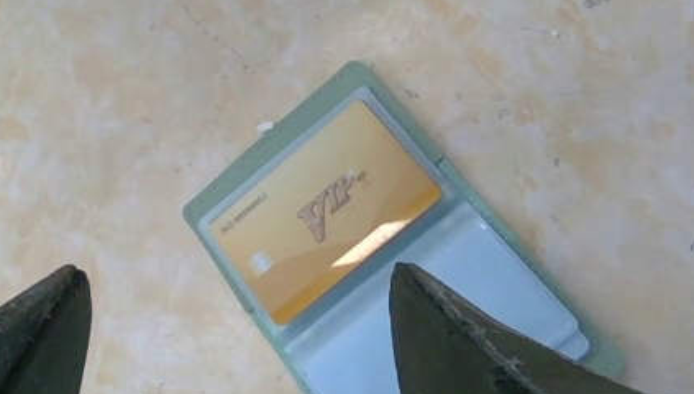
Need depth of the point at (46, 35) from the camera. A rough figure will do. 36 cm
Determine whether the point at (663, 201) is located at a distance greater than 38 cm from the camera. nope
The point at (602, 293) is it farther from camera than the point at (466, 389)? yep
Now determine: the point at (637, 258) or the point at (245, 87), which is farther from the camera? the point at (245, 87)
